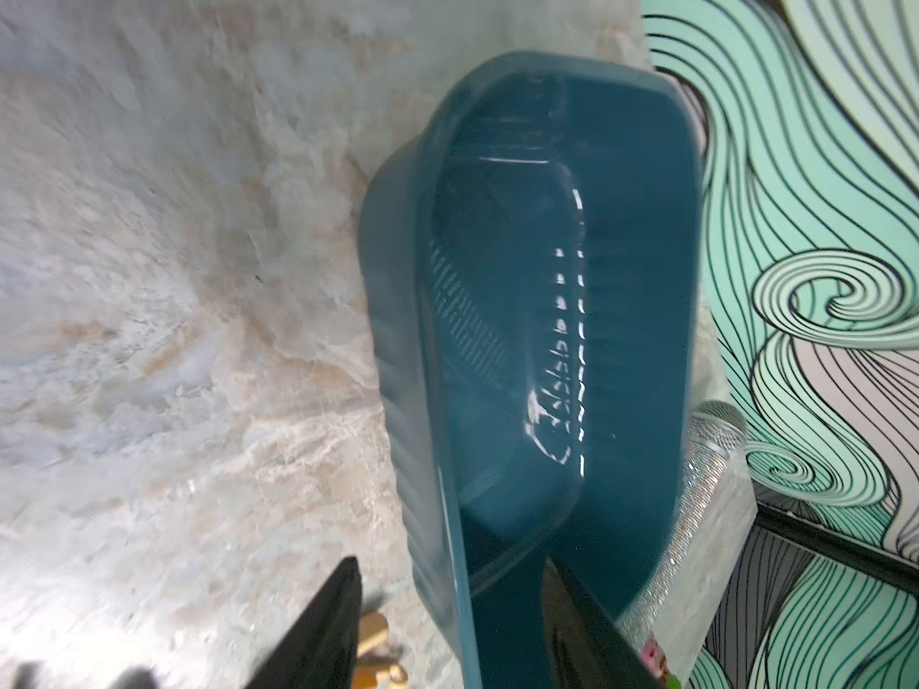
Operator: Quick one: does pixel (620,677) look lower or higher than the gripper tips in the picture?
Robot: lower
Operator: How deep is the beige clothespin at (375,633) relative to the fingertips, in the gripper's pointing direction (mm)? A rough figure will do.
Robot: 45 mm
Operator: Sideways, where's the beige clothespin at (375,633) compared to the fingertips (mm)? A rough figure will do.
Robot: left: 37 mm
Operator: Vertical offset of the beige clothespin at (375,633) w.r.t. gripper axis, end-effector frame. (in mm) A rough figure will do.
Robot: down: 109 mm
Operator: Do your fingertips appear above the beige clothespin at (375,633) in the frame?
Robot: yes
